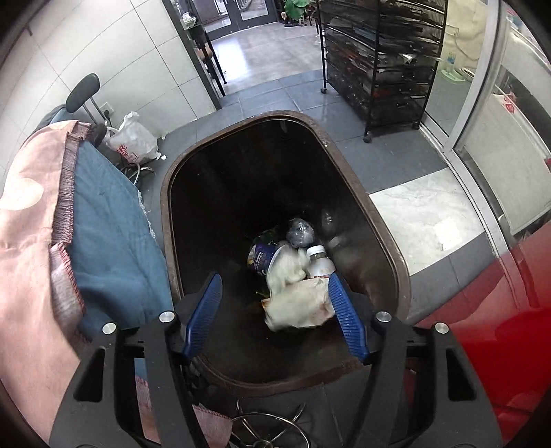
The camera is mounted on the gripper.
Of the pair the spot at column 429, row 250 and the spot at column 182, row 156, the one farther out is the spot at column 429, row 250.
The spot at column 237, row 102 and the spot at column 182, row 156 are 1138 mm apart.
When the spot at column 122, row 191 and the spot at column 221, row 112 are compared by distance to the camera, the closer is the spot at column 122, row 191.
